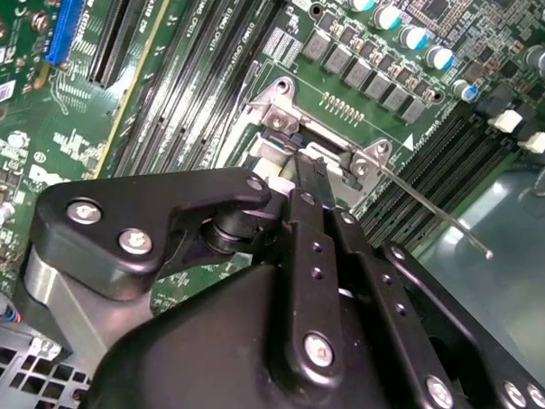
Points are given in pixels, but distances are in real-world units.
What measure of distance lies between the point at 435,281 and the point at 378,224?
0.08 meters

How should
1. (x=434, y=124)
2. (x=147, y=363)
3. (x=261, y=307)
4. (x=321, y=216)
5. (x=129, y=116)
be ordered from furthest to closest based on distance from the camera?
(x=434, y=124), (x=129, y=116), (x=321, y=216), (x=261, y=307), (x=147, y=363)

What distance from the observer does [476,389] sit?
0.275 ft

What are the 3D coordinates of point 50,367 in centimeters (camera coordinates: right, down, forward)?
(-15.8, 11.6, 25.6)

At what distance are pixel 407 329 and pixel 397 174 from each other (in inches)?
4.44

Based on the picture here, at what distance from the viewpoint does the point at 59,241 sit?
0.07m

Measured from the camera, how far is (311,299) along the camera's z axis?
0.07 m

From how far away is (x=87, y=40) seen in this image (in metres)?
0.14

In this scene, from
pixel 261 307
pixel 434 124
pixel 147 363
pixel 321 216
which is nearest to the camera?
pixel 147 363

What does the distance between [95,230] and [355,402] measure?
5.8 cm

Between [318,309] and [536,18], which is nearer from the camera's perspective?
[318,309]

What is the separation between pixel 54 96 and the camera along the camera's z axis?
0.505 ft

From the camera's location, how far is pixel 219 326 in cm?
6.7

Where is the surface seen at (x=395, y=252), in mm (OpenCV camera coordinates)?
(41, 16, 118)

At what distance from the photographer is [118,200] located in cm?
7.8

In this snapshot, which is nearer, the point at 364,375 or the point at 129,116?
the point at 364,375

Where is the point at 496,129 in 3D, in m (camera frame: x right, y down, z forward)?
(0.096, -0.032, 0.150)

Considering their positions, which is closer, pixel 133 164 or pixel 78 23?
pixel 78 23

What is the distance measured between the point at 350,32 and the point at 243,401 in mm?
137

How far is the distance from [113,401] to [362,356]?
0.05 m

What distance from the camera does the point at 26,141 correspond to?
0.17 metres

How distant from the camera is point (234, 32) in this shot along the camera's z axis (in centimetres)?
14.1

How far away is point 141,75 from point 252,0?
0.05m
